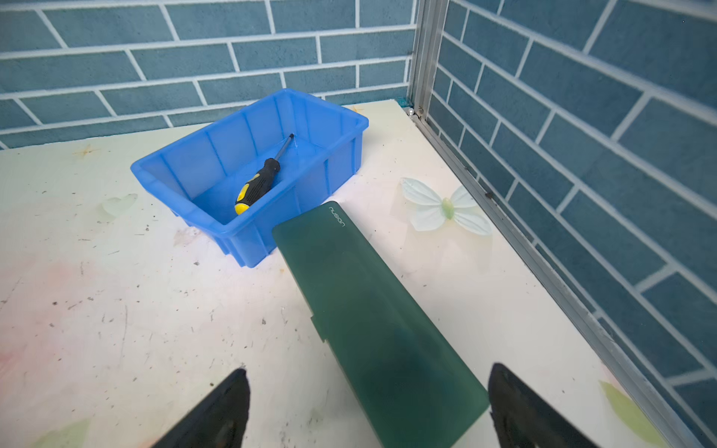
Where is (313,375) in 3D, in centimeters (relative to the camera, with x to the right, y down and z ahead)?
(-3.3, 10.0, 18.5)

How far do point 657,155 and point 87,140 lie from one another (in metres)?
0.647

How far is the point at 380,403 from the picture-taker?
0.160m

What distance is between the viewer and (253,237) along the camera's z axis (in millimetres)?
222

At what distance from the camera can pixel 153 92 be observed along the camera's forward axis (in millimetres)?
379

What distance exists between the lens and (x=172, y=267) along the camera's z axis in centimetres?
23.8

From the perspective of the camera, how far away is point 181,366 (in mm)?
186

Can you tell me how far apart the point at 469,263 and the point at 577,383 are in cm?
11.1

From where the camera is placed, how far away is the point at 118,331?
7.90 inches

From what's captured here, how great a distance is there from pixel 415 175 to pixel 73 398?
360mm

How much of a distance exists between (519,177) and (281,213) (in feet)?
0.964

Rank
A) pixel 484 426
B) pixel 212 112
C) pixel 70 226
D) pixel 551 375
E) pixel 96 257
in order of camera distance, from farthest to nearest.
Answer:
pixel 212 112 > pixel 70 226 > pixel 96 257 > pixel 551 375 > pixel 484 426

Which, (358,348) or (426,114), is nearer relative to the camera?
(358,348)

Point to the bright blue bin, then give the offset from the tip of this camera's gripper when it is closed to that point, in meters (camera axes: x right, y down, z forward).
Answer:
[248, 236], offset (-0.096, -0.044, 0.122)

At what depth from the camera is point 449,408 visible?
159 millimetres

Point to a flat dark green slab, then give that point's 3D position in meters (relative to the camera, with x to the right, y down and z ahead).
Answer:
[368,310], at (0.007, 0.059, 0.197)

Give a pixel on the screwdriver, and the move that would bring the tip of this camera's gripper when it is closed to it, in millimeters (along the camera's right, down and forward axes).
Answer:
(258,186), offset (-110, -93, 176)

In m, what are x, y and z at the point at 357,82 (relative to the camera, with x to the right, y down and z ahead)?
(-0.003, -0.247, 0.454)

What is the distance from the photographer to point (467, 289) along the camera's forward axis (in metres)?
0.232

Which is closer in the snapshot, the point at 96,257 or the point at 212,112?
the point at 96,257
